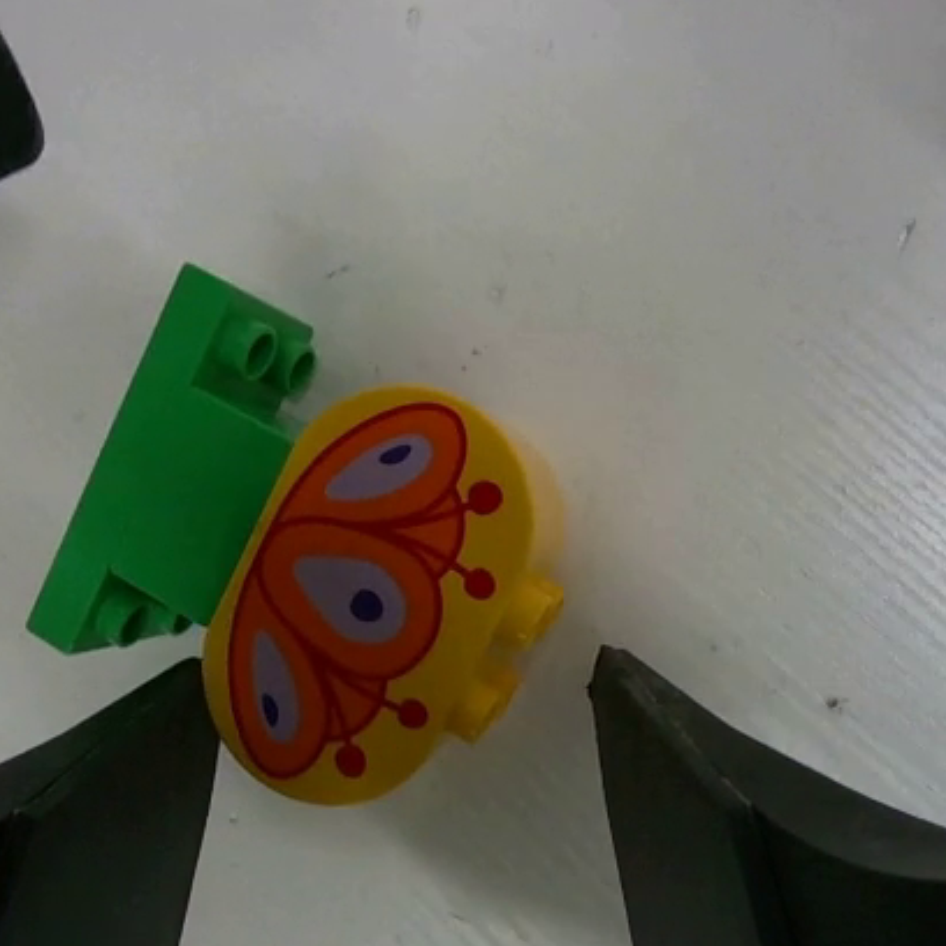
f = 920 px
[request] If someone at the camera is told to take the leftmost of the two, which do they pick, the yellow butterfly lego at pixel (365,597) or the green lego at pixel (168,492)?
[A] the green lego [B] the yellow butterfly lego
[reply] A
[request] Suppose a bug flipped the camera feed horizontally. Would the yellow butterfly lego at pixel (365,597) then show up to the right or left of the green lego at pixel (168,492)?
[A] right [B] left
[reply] B
